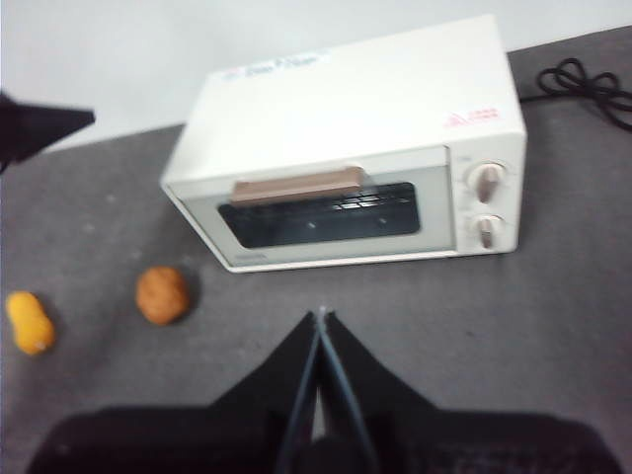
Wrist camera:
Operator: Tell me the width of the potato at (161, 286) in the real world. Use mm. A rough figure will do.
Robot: 63 mm
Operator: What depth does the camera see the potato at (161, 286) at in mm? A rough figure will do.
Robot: 578 mm
